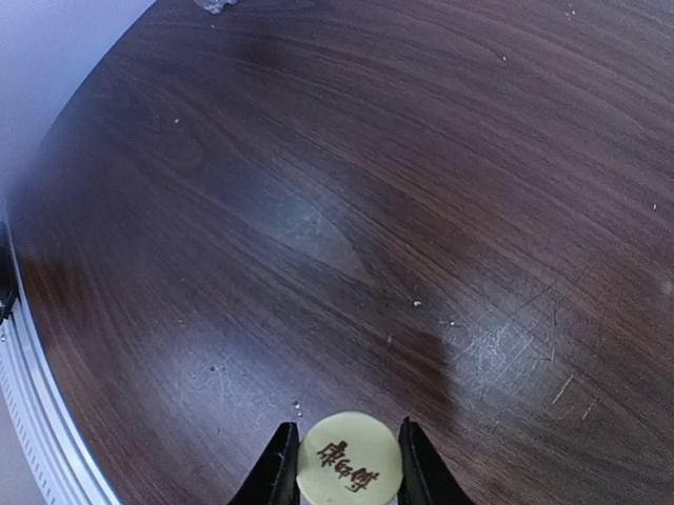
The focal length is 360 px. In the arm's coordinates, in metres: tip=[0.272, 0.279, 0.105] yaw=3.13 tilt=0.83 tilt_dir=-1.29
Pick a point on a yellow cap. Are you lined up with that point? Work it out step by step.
Yellow cap: at (350, 465)
Where the gripper would land if lowered straight down: (347, 441)
Gap right in the picture: about 0.003 m
Gap up in the picture: about -0.005 m
Picture right, in the arm's axes = (cos(yaw), sin(yaw)) = (cos(3.13), sin(3.13)) = (-1.000, 0.012)
Picture up, in the arm's axes = (-sin(yaw), cos(yaw)) = (-0.012, -1.000)
Move = gap right * picture right + gap up * picture up = 0.003 * (-1.000, 0.012) + (-0.005) * (-0.012, -1.000) = (-0.003, 0.005) m
Goal = tip + move = (0.272, 0.279) + (-0.003, 0.005) = (0.269, 0.284) m
Length of the move = sqrt((-0.003)^2 + 0.005^2) = 0.006 m
Lined up (within 0.02 m)? 0.006 < 0.02, so yes
